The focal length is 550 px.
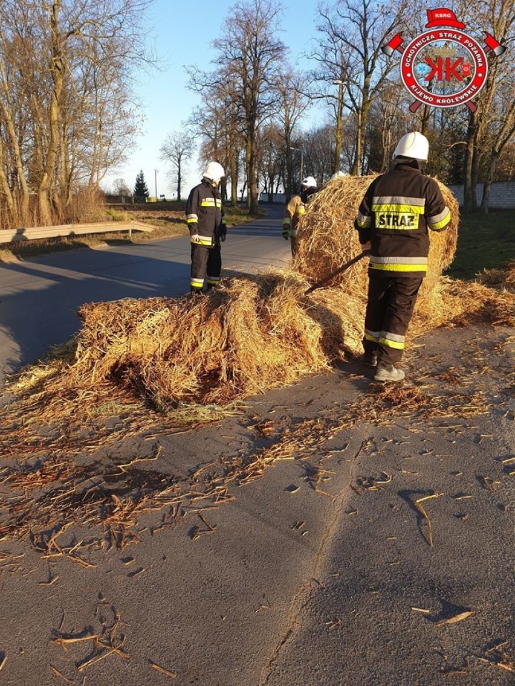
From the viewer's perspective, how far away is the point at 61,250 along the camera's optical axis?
17672 mm

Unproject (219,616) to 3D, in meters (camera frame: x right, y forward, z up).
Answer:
(-0.16, 2.36, -1.17)

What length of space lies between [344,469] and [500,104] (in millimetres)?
33596

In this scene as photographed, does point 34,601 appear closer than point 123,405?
Yes

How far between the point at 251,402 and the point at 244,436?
0.72m

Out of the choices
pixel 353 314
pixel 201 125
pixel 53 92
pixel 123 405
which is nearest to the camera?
pixel 123 405

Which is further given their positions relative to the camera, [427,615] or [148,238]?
[148,238]

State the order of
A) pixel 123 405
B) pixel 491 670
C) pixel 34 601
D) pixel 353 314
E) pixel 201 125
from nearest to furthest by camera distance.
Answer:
pixel 491 670 → pixel 34 601 → pixel 123 405 → pixel 353 314 → pixel 201 125

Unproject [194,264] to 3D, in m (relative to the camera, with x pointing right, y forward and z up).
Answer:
(-0.97, 8.53, 1.21)

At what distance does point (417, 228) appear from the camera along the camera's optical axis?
5168 mm

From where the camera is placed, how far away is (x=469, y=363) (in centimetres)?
564

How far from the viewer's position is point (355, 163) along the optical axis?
3334cm

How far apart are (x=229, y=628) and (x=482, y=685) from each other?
3.19 ft

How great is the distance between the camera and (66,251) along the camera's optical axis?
17766mm

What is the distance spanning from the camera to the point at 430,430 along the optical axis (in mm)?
4105

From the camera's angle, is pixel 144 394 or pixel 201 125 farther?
pixel 201 125

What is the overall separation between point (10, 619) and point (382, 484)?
2.11m

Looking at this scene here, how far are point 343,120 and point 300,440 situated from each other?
3923 cm

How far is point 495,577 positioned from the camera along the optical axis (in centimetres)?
254

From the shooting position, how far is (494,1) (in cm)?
2522

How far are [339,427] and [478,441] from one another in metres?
0.99

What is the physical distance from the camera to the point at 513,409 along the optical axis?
443cm

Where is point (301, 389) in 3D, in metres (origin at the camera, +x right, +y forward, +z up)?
(0.41, 5.12, -0.43)
